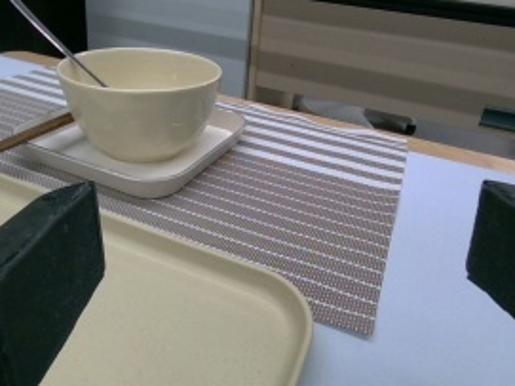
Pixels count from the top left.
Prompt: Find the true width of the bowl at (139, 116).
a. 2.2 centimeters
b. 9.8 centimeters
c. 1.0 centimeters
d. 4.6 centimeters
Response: b

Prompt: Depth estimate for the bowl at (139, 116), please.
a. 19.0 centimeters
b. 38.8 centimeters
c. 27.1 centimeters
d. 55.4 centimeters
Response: c

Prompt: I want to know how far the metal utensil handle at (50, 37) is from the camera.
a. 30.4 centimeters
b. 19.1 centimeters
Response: a

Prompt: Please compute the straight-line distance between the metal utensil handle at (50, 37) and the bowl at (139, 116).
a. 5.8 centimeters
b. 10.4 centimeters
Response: b

